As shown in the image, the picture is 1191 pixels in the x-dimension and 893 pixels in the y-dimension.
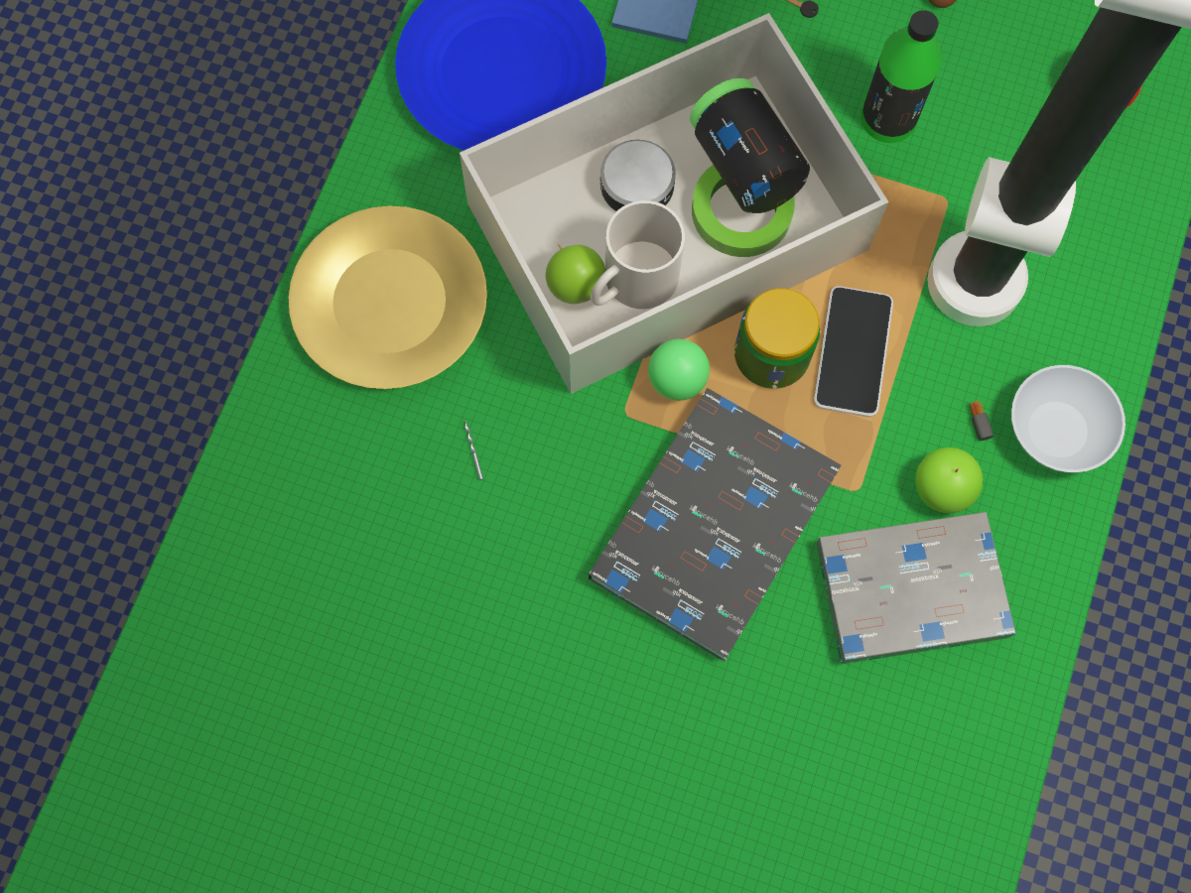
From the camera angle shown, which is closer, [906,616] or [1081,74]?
[1081,74]

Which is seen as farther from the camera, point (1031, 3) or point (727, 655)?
point (1031, 3)

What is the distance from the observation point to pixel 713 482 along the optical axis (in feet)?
5.390

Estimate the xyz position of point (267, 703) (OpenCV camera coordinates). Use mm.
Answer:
(-339, 266, 1593)

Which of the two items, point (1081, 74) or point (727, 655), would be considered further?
point (727, 655)

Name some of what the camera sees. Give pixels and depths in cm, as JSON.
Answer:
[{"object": "plug", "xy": [981, 422], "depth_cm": 167.7}, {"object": "plate", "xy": [387, 297], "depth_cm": 172.8}]

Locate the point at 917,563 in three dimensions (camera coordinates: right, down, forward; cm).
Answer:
(33.7, 12.2, 161.6)

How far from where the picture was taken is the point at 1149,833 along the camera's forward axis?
238.0 centimetres

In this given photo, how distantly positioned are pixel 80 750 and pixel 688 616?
0.637 meters

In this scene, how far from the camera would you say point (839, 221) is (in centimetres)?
163.1

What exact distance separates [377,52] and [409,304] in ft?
3.983

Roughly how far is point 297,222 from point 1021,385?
1453mm

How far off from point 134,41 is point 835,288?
1630 mm

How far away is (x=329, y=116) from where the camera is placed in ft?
9.019

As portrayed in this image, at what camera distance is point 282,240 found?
2675 mm

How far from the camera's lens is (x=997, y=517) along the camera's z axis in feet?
5.443

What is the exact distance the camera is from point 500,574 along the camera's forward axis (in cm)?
163.6

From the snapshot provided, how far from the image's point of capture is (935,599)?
5.263 ft
